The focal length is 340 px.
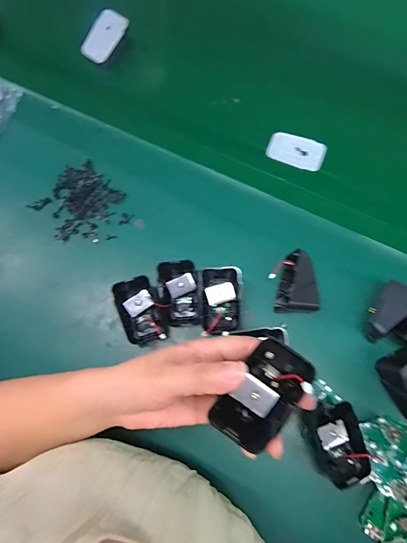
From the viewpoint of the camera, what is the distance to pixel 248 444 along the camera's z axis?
0.220 metres

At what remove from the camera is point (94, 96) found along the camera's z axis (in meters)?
1.402

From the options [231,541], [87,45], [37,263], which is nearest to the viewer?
[231,541]

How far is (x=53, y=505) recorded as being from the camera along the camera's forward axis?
0.661 feet

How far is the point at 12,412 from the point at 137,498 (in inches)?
5.26

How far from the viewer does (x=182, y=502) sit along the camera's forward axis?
235 mm

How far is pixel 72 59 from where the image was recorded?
1252mm

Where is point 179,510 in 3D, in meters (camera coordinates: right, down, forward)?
(-0.016, 0.158, 0.229)

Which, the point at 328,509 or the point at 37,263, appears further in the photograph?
the point at 37,263

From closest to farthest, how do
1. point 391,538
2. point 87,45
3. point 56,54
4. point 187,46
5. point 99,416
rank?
point 99,416, point 391,538, point 87,45, point 56,54, point 187,46

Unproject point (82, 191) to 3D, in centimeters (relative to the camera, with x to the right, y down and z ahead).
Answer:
(-15.6, -10.4, 44.6)

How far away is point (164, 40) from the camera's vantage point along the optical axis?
1.361m

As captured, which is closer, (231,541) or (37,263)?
(231,541)

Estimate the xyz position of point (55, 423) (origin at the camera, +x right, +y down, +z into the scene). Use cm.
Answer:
(-11.7, 12.0, 27.2)

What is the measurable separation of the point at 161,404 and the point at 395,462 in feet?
0.839

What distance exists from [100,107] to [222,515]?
1.527m

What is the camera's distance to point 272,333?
351 mm

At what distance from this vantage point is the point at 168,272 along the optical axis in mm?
385

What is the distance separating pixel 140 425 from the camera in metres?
0.259

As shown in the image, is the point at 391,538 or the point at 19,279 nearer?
the point at 391,538

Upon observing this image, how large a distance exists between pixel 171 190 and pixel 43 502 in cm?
33.7

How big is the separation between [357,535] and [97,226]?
1.410 feet

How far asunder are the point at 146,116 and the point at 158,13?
0.379m
